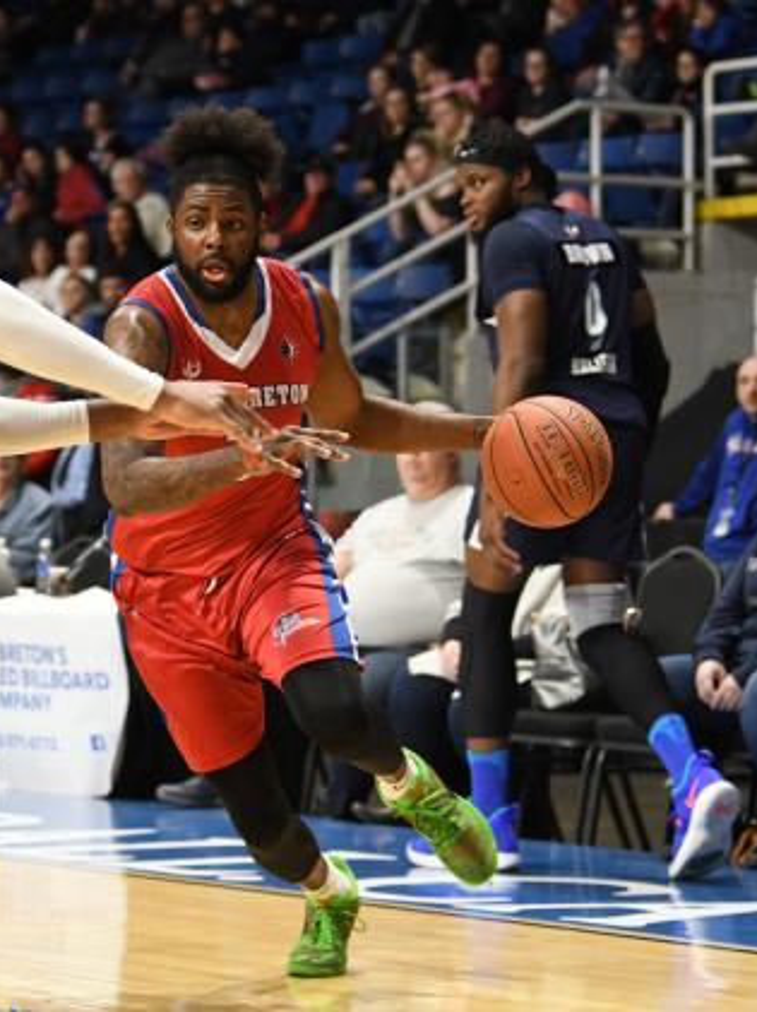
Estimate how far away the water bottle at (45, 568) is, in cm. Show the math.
Endpoints: (44, 537), (44, 593)
Real size ~ 23.4 cm
Size in the image = 593 - 537 = 56 px
Focal length ~ 2420 px
Distance from the camera = focal length * real size / size in the image = 2420 * 23.4 / 56 = 1011.2 cm
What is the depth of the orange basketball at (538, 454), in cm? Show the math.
Endpoints: (546, 395), (546, 529)
Real size ~ 28.2 cm
Size in the image = 529 - 395 = 134 px
Distance from the camera = focal length * real size / size in the image = 2420 * 28.2 / 134 = 509.3 cm
